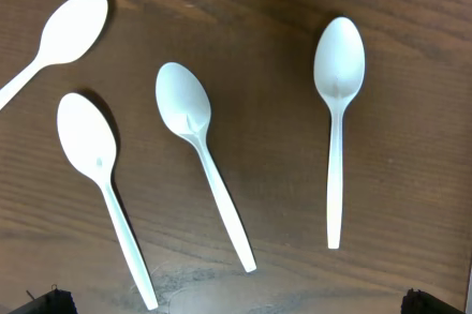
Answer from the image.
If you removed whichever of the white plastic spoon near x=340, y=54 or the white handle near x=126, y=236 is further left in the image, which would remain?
the white plastic spoon
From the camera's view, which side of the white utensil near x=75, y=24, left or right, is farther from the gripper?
left
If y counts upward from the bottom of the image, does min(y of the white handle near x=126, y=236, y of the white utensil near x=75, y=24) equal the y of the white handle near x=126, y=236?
yes
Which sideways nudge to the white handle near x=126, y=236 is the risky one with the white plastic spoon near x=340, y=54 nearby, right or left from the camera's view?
right
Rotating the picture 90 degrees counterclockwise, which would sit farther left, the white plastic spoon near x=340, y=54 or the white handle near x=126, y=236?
the white plastic spoon
